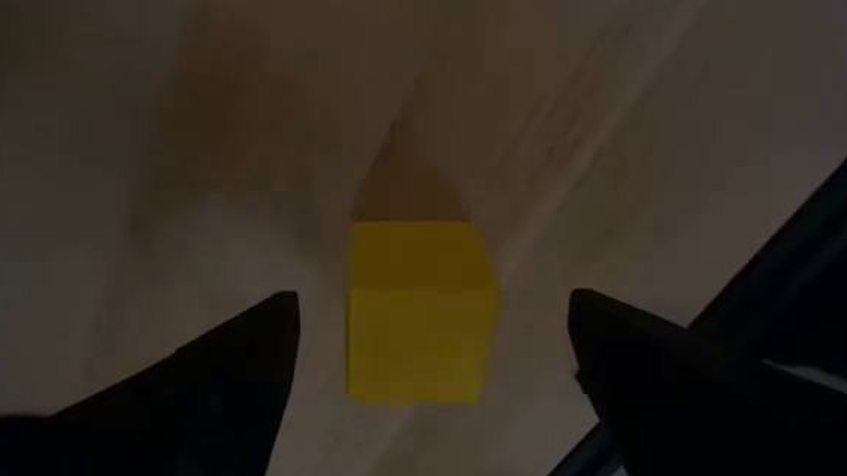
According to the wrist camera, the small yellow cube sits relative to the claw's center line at 0.3 inches up.
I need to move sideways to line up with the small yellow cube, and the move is 0.2 inches to the left.
